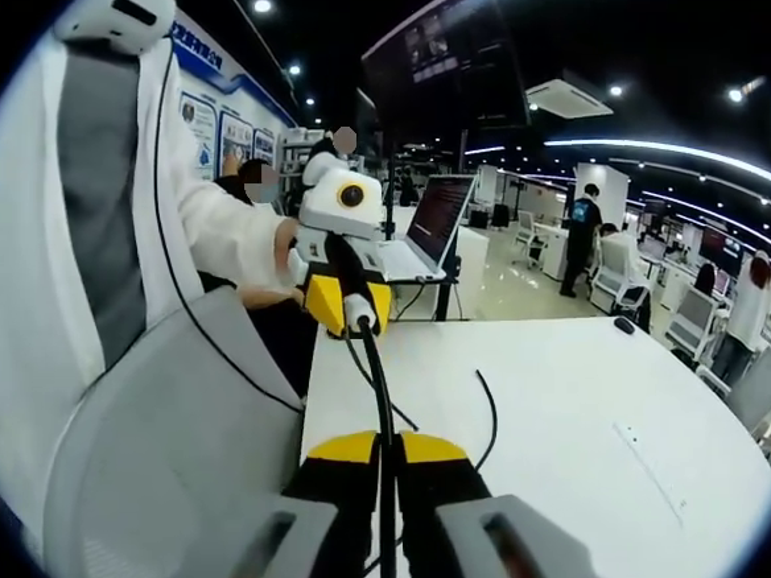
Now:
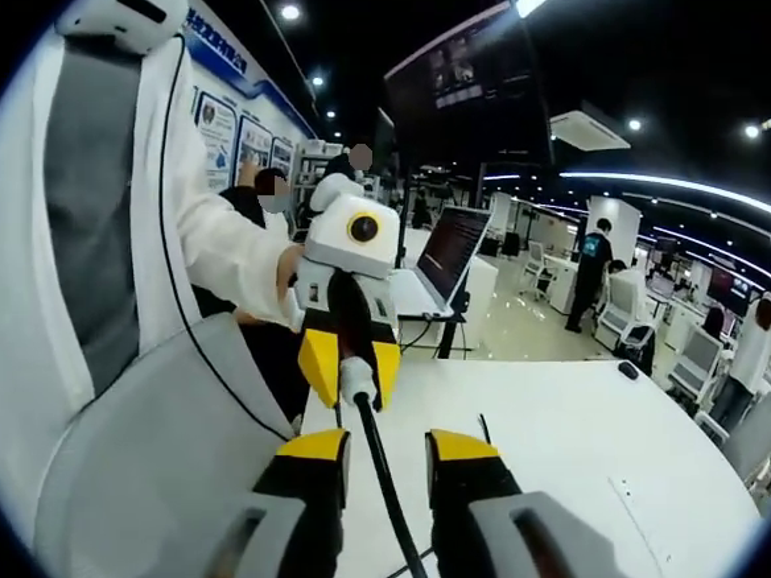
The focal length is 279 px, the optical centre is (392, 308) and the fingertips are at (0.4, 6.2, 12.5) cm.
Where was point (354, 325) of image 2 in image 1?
[350, 272]
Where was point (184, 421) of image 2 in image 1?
[192, 395]
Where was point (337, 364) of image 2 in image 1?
[340, 300]
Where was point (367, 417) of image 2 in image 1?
[368, 339]
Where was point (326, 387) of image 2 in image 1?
[334, 316]
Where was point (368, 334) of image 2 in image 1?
[363, 278]
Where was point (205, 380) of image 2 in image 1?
[208, 355]
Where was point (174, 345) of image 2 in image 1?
[178, 320]
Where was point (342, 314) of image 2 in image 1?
[339, 264]
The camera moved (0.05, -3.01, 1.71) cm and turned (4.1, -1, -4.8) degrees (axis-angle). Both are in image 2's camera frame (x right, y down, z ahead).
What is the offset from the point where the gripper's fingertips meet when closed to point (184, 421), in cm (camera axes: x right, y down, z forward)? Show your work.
Match in image 1: (192, 395)
Lens distortion: too large to triangulate
Depth by eye ≈ 21.8 cm
Right of the camera ≈ -22.3 cm
Down from the camera ≈ 12.1 cm
From the fingertips = (right, down, depth) − fingertips = (-22.3, 12.1, 21.8) − (0.4, 6.2, 12.5) = (-22.7, 5.9, 9.3) cm
Between the fingers? no
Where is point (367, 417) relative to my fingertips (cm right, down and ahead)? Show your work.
Match in image 1: (368, 339)
Lens distortion: too large to triangulate
Depth by eye ≈ 14.0 cm
Right of the camera ≈ -1.3 cm
Down from the camera ≈ 5.8 cm
From the fingertips = (right, down, depth) − fingertips = (-1.3, 5.8, 14.0) − (0.4, 6.2, 12.5) = (-1.7, -0.4, 1.5) cm
Between the fingers? maybe
